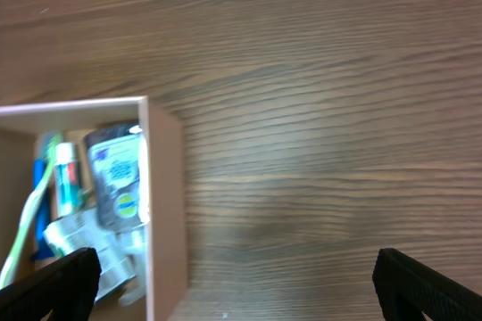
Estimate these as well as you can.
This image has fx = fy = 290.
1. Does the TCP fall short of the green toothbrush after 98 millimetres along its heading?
yes
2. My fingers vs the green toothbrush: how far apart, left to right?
Roughly 223 millimetres left.
